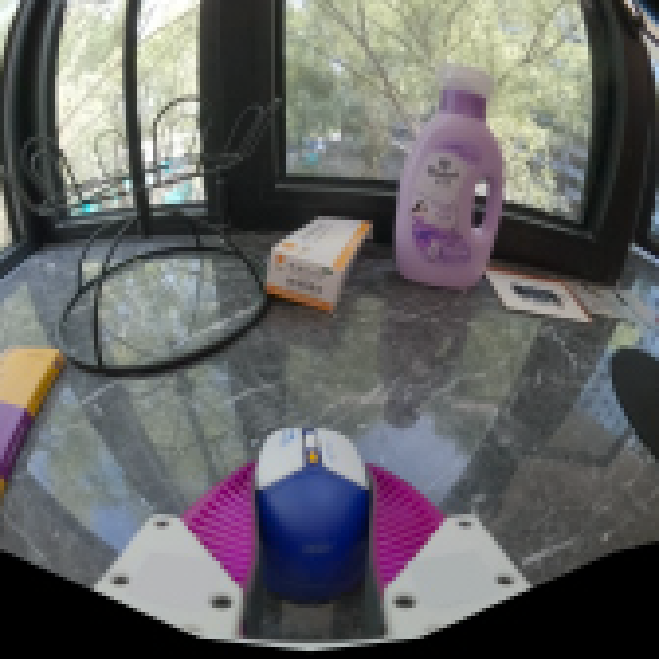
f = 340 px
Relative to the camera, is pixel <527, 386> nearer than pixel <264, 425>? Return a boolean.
False
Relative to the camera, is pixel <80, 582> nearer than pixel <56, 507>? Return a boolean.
True
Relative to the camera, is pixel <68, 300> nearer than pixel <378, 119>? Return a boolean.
True
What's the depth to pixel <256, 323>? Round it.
Around 13 inches.
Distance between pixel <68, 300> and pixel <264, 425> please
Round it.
Around 13 inches.
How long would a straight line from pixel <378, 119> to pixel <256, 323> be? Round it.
Around 14 inches.
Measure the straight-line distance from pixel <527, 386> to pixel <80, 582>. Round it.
Around 15 inches.
